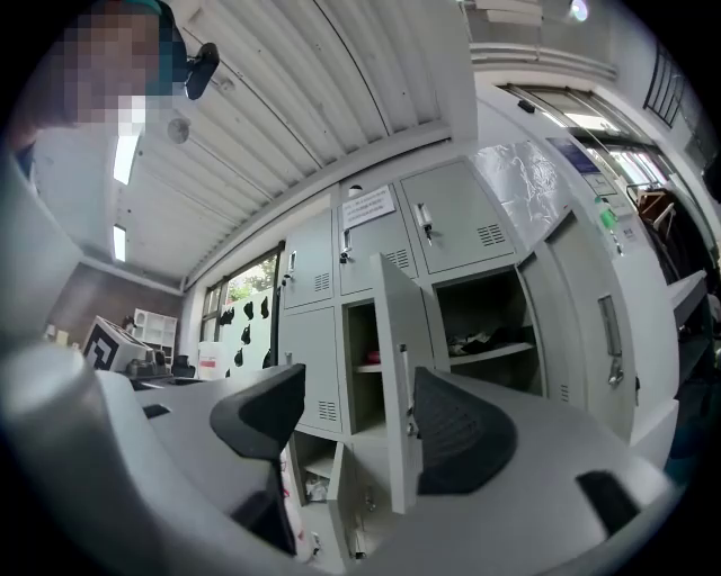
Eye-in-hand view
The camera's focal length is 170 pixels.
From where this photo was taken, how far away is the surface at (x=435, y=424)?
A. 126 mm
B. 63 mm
B
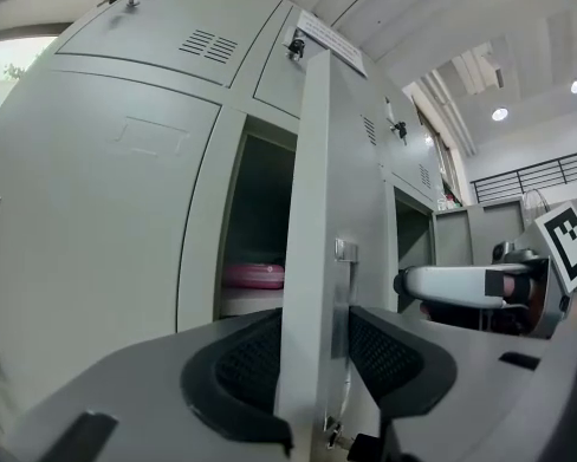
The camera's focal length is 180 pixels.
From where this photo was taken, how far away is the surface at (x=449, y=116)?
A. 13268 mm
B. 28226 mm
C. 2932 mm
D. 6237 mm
C
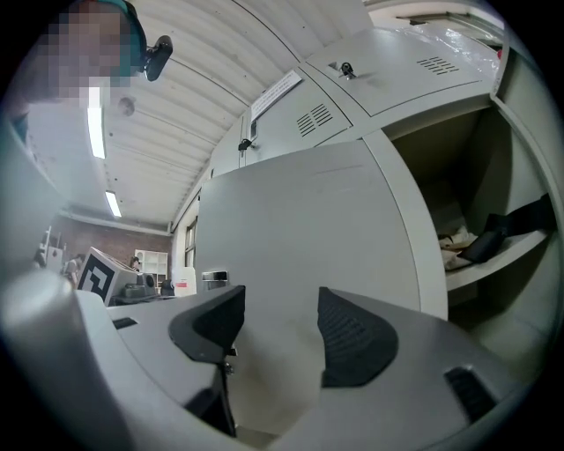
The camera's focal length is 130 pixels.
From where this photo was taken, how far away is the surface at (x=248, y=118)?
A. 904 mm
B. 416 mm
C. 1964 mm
B
